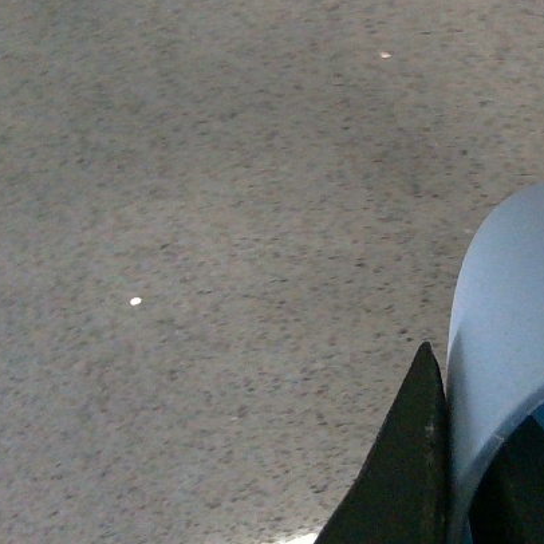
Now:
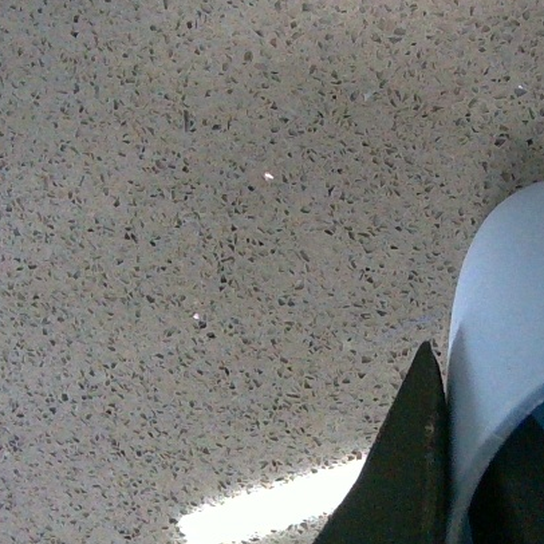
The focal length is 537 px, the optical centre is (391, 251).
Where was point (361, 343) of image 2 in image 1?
hidden
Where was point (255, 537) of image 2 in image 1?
hidden
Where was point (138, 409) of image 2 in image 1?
[346, 389]
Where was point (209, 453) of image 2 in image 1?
hidden
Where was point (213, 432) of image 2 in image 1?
hidden
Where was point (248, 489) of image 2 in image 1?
hidden
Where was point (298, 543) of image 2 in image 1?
hidden
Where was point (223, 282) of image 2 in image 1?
[424, 301]
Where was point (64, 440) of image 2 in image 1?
[285, 409]
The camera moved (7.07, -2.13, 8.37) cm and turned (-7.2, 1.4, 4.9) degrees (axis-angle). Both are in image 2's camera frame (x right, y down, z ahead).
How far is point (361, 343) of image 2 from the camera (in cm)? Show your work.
Match in image 1: hidden, so can't triangulate
Estimated depth ~ 18.8 cm
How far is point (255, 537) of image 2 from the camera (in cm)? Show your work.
Match in image 1: hidden, so can't triangulate
Estimated depth ~ 20.6 cm
